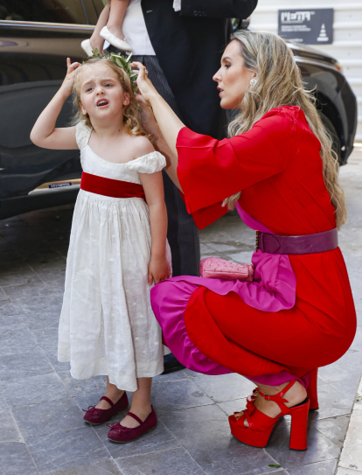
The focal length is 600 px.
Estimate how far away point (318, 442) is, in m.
2.148
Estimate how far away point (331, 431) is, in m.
2.289
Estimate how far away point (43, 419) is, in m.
2.357
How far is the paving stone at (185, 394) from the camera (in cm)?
252.7
